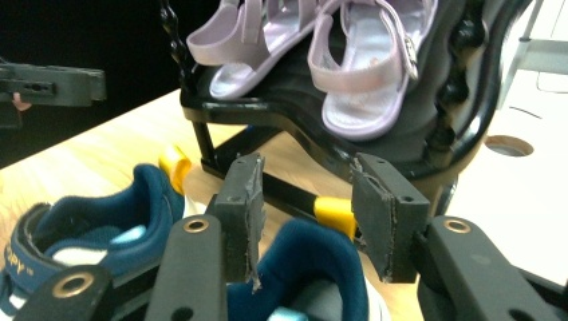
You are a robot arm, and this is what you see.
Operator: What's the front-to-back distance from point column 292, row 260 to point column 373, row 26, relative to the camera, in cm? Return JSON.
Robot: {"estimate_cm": 8.2}
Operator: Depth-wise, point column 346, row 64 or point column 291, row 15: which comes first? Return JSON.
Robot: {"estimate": "point column 346, row 64"}
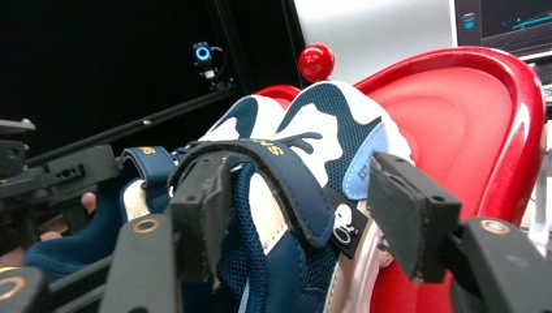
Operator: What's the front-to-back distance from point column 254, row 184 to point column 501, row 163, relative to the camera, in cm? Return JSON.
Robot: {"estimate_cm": 4.0}
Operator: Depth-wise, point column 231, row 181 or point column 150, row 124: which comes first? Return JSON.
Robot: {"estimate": "point column 231, row 181"}
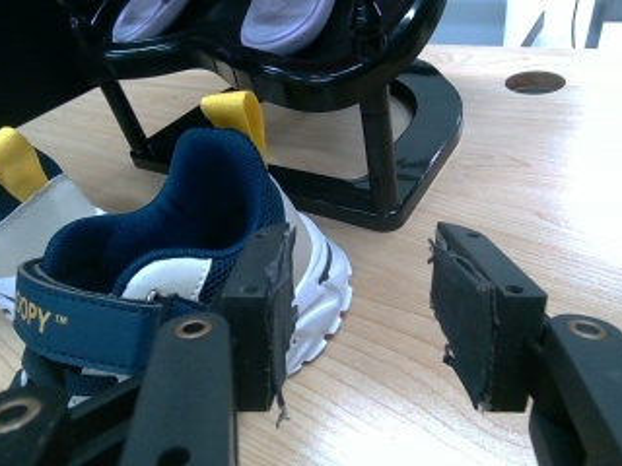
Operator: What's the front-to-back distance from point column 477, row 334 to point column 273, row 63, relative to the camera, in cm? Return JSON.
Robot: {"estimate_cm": 14.2}
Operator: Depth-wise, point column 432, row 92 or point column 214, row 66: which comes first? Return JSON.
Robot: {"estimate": "point column 214, row 66"}
